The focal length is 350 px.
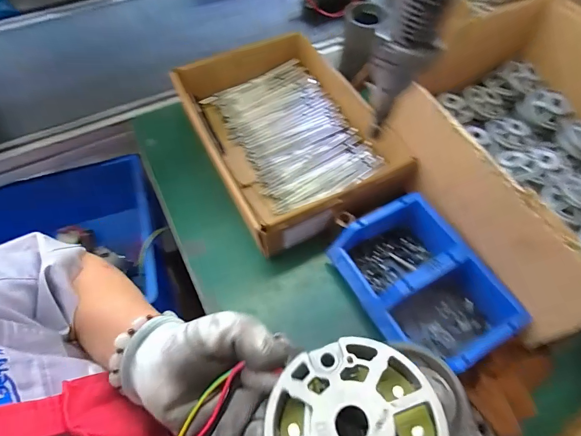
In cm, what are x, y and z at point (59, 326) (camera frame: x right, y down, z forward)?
(-20.4, 9.6, 30.8)

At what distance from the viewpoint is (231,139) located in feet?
2.068

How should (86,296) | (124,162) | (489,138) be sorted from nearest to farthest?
(86,296) → (489,138) → (124,162)

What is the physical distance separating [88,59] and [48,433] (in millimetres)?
934

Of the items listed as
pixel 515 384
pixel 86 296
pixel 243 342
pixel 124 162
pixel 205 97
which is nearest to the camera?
pixel 243 342

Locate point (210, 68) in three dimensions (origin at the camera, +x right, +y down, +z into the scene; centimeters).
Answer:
(-14.8, -27.6, 64.6)

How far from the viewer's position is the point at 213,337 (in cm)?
21.7

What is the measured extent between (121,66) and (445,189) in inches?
32.24

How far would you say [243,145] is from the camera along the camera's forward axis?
620mm

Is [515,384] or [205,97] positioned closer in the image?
[515,384]

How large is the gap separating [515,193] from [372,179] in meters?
0.170

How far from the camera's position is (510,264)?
0.423 m

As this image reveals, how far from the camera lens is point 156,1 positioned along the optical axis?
953mm

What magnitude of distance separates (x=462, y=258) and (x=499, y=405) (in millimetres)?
169

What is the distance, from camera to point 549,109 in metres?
0.602

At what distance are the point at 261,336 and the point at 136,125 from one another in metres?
0.641

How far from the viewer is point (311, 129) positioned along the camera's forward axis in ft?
2.047

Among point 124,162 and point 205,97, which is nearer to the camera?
point 205,97

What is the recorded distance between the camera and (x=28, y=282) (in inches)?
11.82

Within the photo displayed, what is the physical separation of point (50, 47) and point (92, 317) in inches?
35.31

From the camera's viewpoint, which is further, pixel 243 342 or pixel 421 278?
pixel 421 278

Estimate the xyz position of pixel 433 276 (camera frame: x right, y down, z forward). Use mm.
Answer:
(181, 74, 439)

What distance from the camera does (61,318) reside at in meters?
0.311
